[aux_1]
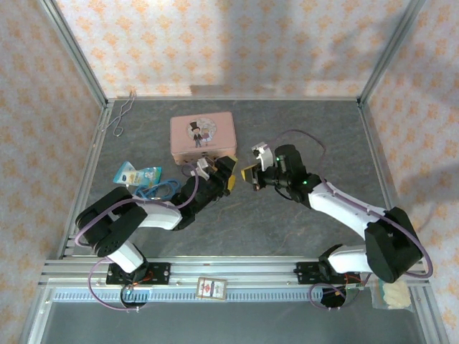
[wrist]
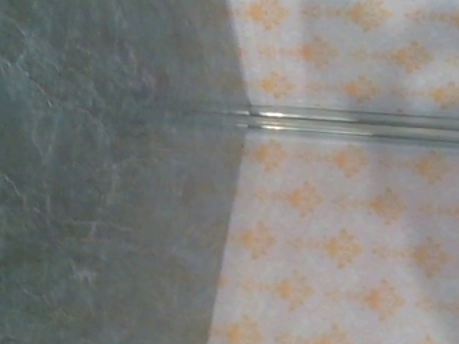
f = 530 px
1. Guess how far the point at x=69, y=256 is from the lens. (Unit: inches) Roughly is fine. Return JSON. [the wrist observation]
{"value_in": 12}
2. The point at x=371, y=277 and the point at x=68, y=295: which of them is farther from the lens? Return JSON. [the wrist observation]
{"value": "point at x=371, y=277"}
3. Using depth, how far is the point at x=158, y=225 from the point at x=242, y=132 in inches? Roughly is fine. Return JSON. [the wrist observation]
{"value_in": 13}
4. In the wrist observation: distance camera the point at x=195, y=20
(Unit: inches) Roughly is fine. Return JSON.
{"value_in": 20}
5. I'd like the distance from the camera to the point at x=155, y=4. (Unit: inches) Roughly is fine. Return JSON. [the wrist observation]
{"value_in": 16}
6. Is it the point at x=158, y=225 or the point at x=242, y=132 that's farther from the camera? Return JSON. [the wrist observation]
{"value": "point at x=242, y=132"}
